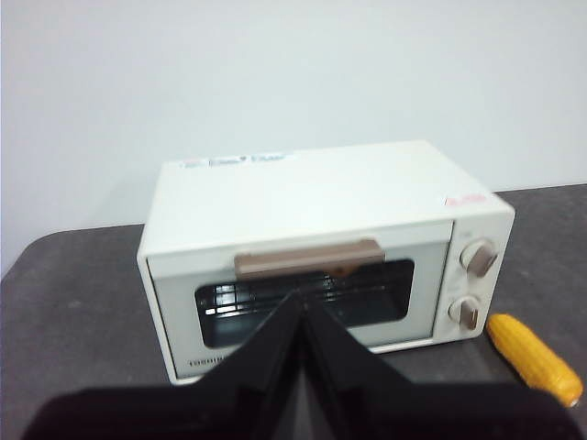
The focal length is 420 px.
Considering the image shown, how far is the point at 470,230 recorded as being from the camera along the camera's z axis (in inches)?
16.04

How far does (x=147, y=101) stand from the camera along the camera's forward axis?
2.266 feet

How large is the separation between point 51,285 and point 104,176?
0.684 feet

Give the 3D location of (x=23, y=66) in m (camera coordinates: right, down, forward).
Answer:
(-0.423, -0.236, 0.637)

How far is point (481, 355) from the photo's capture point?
50.8 centimetres

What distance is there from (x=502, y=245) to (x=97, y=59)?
62.8cm

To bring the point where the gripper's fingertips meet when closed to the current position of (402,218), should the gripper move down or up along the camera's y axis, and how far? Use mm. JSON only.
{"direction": "up", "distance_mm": 32}

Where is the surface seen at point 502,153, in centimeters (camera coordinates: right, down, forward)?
(40.3, -13.4, 83.6)

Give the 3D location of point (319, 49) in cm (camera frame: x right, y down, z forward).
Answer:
(3.2, -28.2, 68.8)

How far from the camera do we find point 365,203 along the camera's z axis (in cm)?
42.1

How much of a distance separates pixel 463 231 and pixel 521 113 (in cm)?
51.6

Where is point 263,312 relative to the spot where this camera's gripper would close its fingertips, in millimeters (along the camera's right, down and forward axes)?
(-38, 64, 303)

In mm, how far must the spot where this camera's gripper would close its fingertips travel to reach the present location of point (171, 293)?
293

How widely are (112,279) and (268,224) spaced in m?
0.38

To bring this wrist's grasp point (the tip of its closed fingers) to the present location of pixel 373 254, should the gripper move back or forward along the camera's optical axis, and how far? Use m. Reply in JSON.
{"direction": "forward", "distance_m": 0.247}

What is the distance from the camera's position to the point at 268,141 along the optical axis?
2.477 feet

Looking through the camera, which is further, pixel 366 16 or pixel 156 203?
pixel 366 16

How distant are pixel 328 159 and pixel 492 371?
12.48 inches

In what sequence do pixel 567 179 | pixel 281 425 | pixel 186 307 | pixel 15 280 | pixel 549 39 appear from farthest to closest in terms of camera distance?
pixel 567 179 → pixel 549 39 → pixel 15 280 → pixel 186 307 → pixel 281 425

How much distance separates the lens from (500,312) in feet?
1.87

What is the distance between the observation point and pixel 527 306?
578 millimetres

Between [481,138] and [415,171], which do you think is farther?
[481,138]

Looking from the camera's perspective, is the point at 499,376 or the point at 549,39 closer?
the point at 499,376

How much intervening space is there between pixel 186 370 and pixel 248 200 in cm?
19.2

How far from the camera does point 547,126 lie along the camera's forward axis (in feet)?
2.68

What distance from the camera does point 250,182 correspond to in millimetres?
470

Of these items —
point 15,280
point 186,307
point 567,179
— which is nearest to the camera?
point 186,307
